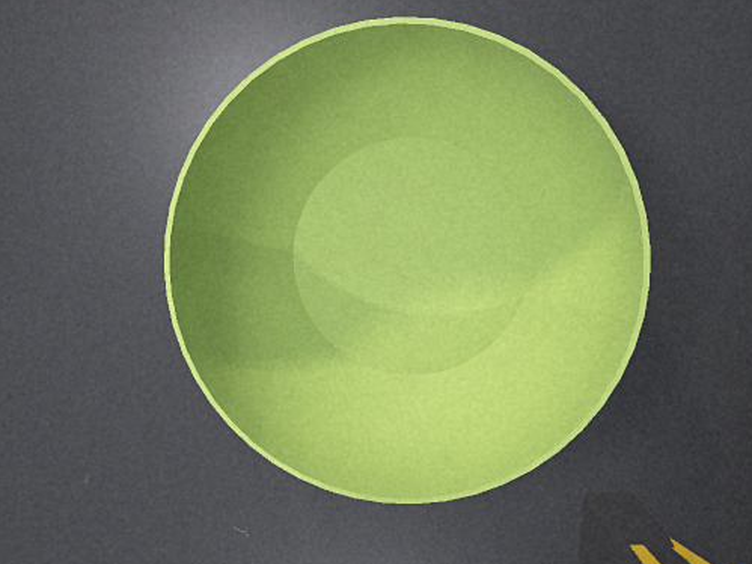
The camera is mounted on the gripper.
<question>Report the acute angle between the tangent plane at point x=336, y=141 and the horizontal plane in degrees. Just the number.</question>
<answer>42</answer>
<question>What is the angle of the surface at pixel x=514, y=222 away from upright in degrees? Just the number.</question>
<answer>90</answer>
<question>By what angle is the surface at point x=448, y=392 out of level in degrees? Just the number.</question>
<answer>42</answer>
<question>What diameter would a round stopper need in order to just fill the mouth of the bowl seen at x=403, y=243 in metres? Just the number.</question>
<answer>0.146</answer>
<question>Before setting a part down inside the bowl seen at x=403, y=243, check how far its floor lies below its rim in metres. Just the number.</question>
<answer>0.056</answer>
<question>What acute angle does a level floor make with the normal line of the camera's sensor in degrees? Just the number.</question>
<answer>80</answer>
